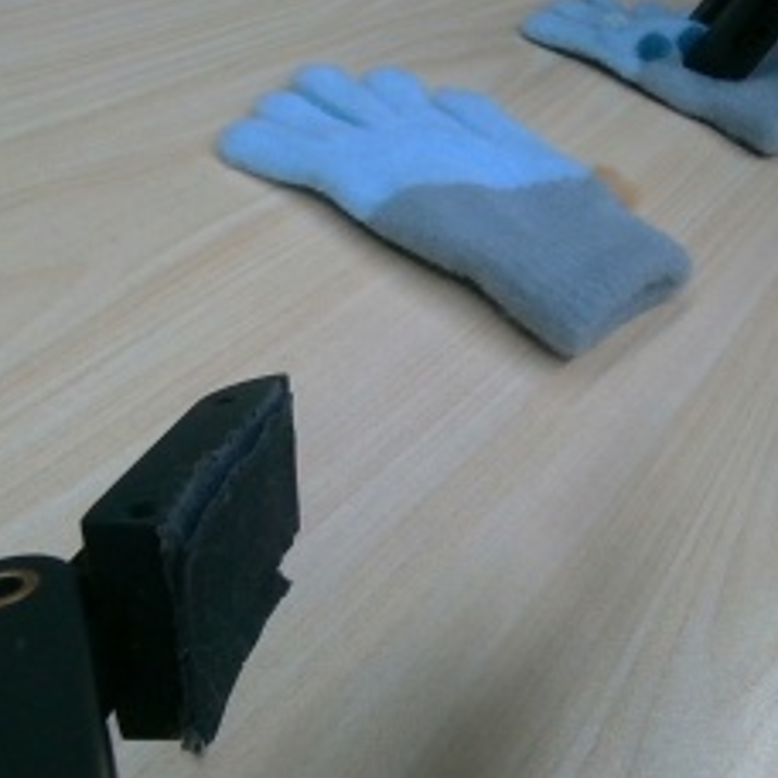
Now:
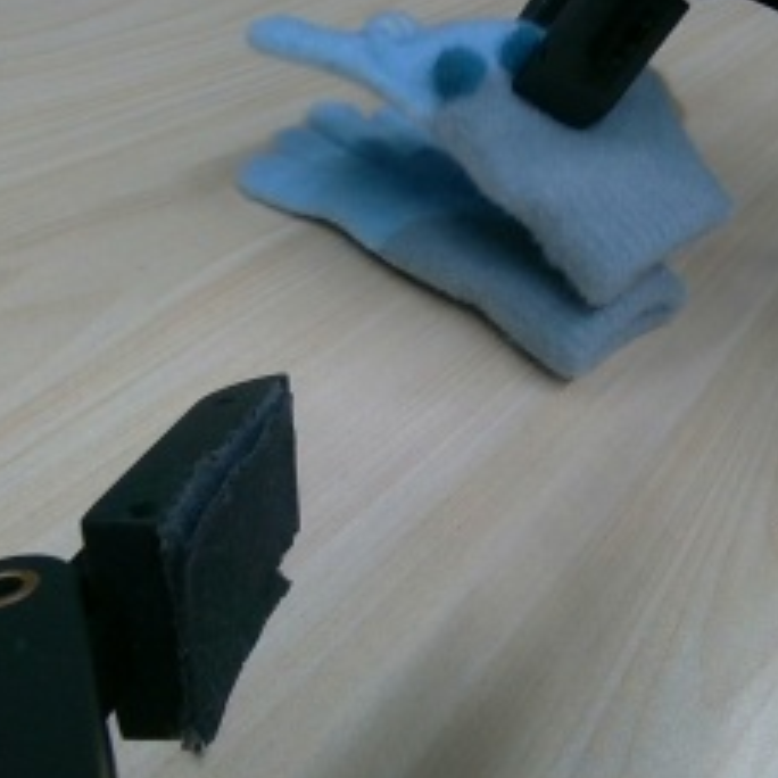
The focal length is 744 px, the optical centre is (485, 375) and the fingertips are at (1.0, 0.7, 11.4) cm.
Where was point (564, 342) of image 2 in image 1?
[565, 318]
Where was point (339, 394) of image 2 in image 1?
[326, 372]
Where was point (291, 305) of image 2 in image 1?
[275, 279]
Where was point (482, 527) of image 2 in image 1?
[479, 513]
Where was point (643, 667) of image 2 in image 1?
[650, 661]
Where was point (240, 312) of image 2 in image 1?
[220, 286]
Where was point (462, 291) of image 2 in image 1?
[456, 264]
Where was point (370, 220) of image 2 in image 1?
[359, 189]
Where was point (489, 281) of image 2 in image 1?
[485, 254]
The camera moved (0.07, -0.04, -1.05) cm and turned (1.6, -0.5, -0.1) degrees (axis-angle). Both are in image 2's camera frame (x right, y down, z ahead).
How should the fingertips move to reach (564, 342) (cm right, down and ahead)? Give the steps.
In image 1: (565, 318)
Lens distortion: small
With the camera's turn undone = (565, 318) rotated by (-1.6, 0.5, 0.1) degrees = (572, 339)
Parallax in x = 572 - 564 = 8 px, too small to triangulate
Depth: about 18.5 cm
Right of the camera = (x - centre x) * depth / focal length = (564 - 485) * 18.5 / 744 = 2.0 cm
Down from the camera = (y - centre y) * depth / focal length = (342 - 375) * 18.5 / 744 = -0.8 cm
From the fingertips = (right, down, depth) - fingertips = (2.0, -0.8, 18.5) - (1.0, 0.7, 11.4) = (1.0, -1.5, 7.1) cm
If I closed now, would that point be between the fingertips? no
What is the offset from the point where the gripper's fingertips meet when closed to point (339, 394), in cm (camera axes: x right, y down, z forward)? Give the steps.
In image 1: (326, 372)
Lens distortion: small
With the camera's turn undone = (326, 372) rotated by (-1.6, 0.5, 0.1) degrees = (333, 392)
Parallax in x = 333 - 339 = -6 px, too small to triangulate
Depth: about 18.0 cm
Right of the camera = (x - centre x) * depth / focal length = (339 - 485) * 18.0 / 744 = -3.5 cm
Down from the camera = (y - centre y) * depth / focal length = (394 - 375) * 18.0 / 744 = 0.5 cm
From the fingertips = (right, down, depth) - fingertips = (-3.5, 0.5, 18.0) - (1.0, 0.7, 11.4) = (-4.5, -0.2, 6.6) cm
If I closed now, would that point be between the fingertips? no
